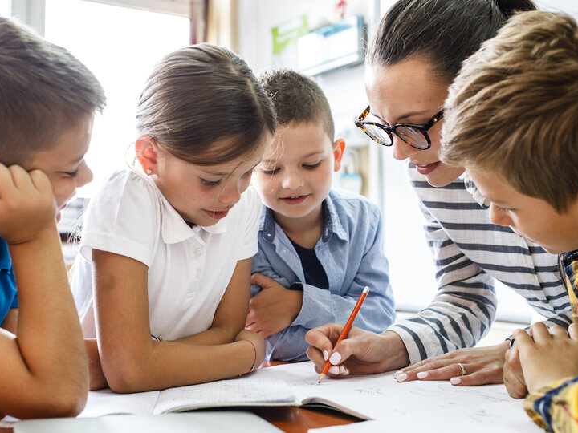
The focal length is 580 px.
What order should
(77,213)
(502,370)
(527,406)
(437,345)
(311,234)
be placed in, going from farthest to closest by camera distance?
(77,213), (311,234), (437,345), (502,370), (527,406)

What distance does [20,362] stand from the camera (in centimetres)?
66

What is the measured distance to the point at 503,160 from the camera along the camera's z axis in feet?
2.37

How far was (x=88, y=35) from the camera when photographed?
2.88m

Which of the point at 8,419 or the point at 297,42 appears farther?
the point at 297,42

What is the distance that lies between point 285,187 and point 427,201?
0.98 feet

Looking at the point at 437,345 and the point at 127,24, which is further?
the point at 127,24

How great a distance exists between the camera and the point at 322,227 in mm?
1418

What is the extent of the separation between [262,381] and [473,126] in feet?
1.49

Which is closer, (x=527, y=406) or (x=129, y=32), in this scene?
(x=527, y=406)

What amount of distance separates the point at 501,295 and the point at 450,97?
1377 millimetres

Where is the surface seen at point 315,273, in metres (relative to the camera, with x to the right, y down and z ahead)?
(0.06, 0.13, 1.36)

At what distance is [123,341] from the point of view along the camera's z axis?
858 mm

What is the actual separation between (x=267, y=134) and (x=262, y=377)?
1.43ft

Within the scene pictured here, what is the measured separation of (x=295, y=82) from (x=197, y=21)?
2.13m

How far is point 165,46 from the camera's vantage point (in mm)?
3179

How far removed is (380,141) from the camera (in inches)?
46.7

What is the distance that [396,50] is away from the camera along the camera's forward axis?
1.02 meters

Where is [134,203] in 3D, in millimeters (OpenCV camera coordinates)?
(-259, -22, 966)

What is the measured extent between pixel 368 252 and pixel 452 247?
0.25 metres

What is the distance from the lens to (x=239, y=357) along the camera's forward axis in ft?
3.11

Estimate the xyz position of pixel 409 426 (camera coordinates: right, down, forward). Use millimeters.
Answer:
(126, 221, 624)

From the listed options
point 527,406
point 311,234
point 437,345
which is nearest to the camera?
point 527,406
